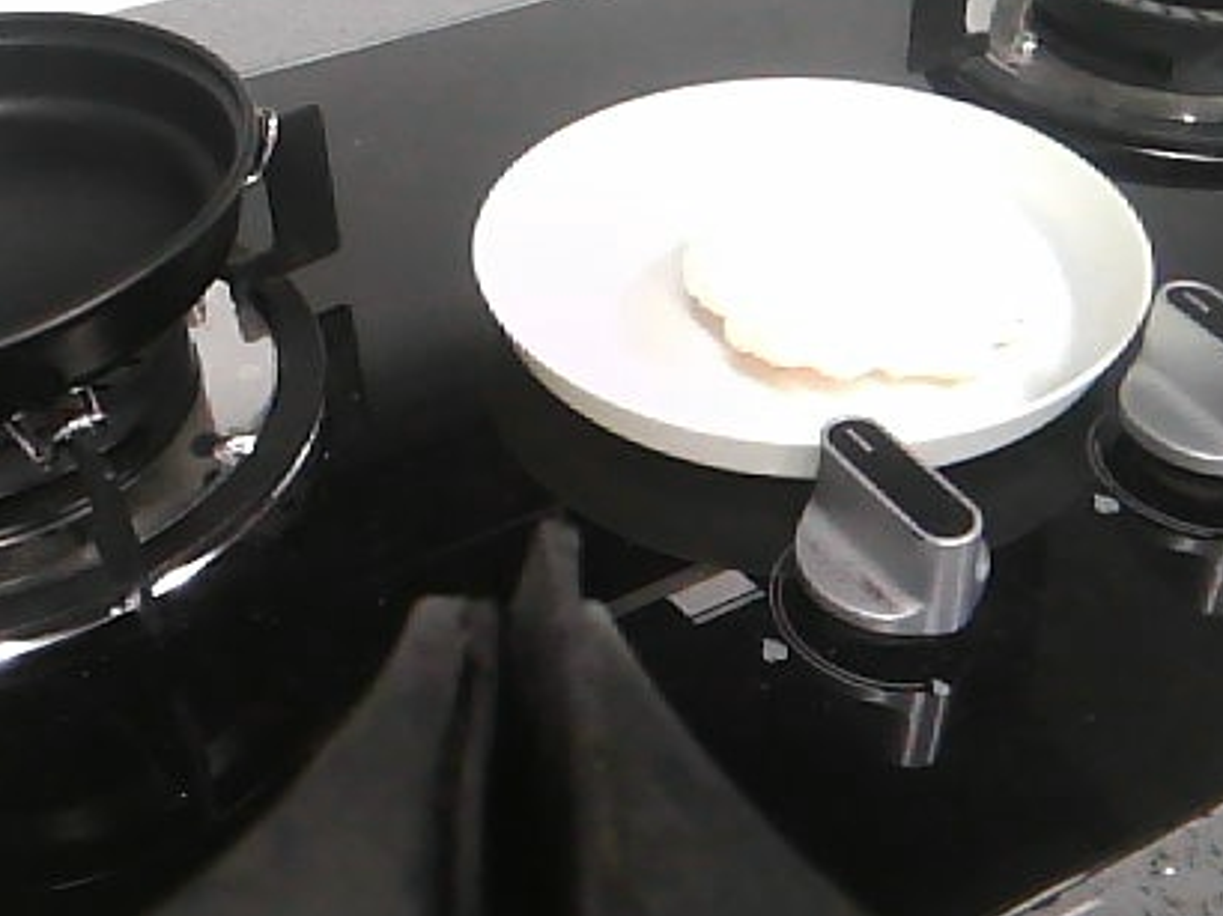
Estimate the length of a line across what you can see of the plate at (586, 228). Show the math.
True size ≈ 17.6 cm
Edge pixels: (478, 277), (1149, 277)
Apparent size = 1149 - 478 = 671 px
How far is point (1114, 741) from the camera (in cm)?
30.0
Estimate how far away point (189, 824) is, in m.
0.30
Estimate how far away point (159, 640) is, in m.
0.34
